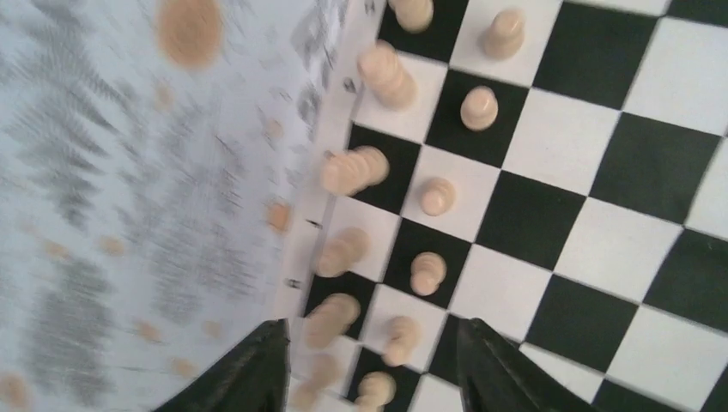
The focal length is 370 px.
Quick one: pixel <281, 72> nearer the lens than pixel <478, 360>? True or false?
False
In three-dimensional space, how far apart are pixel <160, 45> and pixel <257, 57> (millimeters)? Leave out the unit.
66
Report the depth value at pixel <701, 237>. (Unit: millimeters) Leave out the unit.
148
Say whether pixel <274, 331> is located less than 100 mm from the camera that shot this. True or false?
True
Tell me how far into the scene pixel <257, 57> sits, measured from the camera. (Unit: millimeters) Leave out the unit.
199
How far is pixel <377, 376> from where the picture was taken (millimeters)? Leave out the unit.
198
